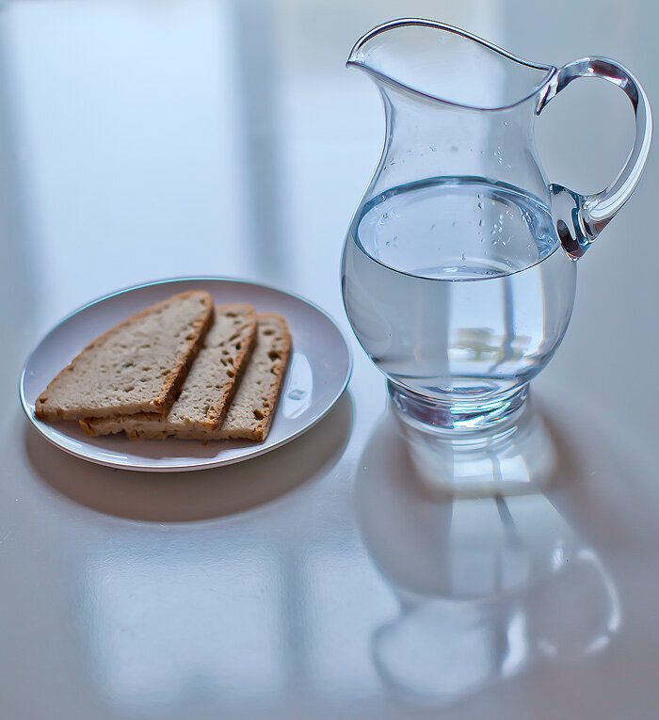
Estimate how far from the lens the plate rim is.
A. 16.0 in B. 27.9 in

B

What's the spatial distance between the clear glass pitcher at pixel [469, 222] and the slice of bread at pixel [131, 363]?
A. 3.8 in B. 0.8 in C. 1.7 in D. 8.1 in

D

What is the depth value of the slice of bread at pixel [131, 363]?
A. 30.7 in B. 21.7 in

A

